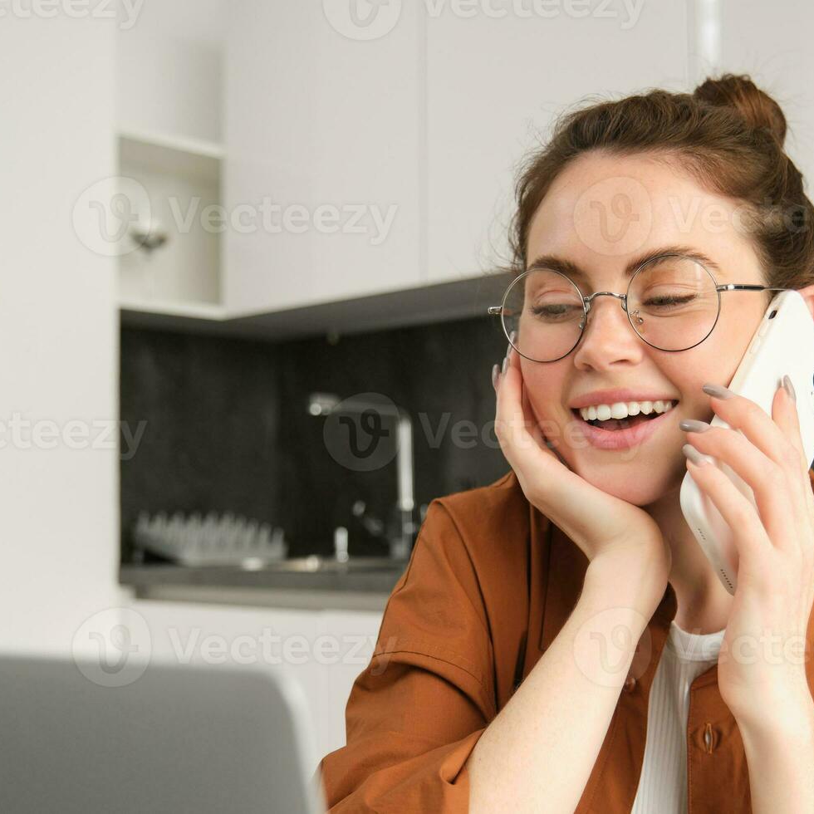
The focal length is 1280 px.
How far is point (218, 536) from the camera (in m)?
2.85
